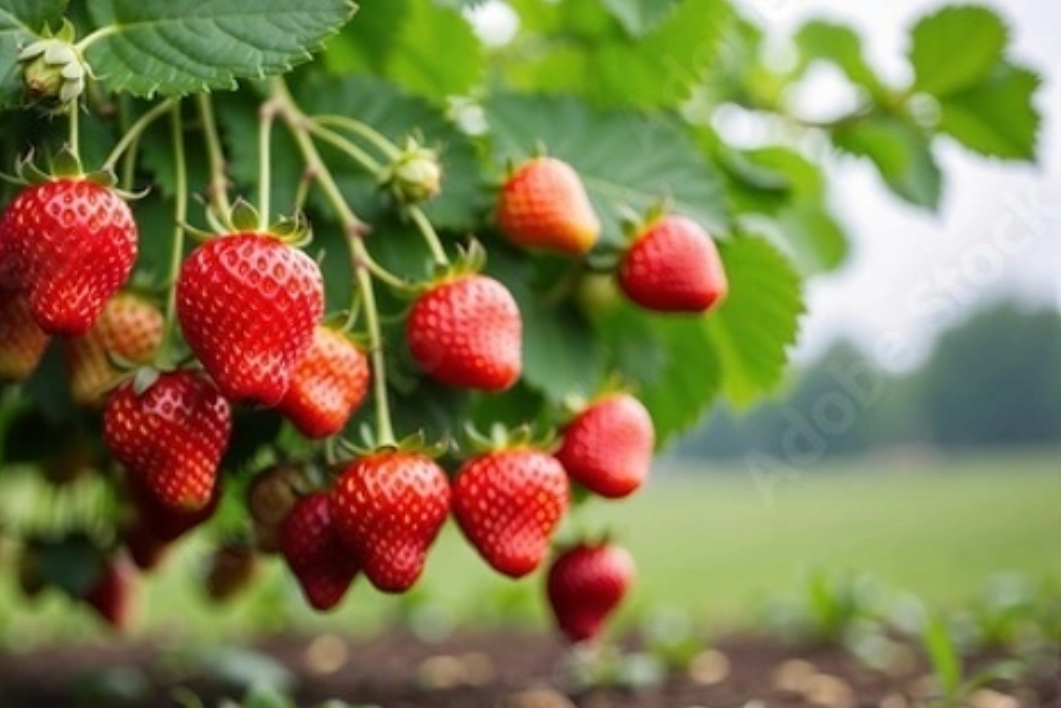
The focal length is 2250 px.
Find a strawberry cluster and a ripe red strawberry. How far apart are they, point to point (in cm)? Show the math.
Strawberry cluster: pixel (306, 388), depth ≈ 49.6 cm
Ripe red strawberry: pixel (249, 313), depth ≈ 47.2 cm
Offset across the image ≈ 2.0 cm
Depth offset = 49.6 - 47.2 = 2.4 cm
Distance = sqrt(offset across the image^2 + depth offset^2) = sqrt(2.0^2 + 2.4^2) = 3.1 cm
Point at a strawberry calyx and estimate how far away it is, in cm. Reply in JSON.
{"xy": [508, 438], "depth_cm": 53.5}
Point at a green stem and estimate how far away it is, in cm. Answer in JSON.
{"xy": [354, 247], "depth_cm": 51.9}
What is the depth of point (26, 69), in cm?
46.5
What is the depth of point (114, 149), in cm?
51.2
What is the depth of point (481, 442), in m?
0.530
